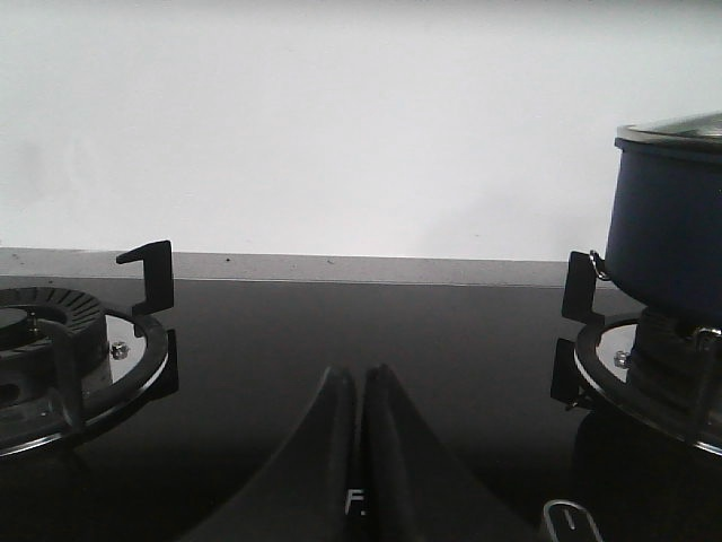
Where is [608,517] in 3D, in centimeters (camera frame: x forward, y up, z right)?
(23.7, -11.4, 10.4)

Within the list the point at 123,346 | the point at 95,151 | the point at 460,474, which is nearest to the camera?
the point at 460,474

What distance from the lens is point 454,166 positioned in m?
0.56

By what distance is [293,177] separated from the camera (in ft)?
1.83

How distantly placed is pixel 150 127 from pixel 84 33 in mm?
97

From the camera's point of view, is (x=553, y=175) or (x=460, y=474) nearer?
(x=460, y=474)

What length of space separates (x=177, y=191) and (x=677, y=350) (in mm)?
449

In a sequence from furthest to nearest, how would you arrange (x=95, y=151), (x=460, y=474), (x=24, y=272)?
(x=95, y=151), (x=24, y=272), (x=460, y=474)

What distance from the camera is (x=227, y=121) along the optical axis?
538 mm

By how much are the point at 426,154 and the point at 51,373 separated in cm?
38.8

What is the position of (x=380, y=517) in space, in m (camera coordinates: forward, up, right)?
(0.067, -0.032, 0.002)

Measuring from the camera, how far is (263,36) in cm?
51.8

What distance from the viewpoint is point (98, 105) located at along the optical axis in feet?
1.73

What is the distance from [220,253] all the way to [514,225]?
1.015ft

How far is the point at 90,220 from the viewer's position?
562 millimetres

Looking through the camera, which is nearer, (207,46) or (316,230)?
(207,46)

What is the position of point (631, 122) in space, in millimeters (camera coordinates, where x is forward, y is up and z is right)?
(560, 126, 269)

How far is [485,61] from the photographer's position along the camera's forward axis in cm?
53.7

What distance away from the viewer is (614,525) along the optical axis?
0.23 meters

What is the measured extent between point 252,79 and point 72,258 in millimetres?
245

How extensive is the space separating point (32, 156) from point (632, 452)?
0.55 m

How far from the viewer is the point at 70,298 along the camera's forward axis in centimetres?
35.5

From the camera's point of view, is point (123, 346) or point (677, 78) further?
point (677, 78)
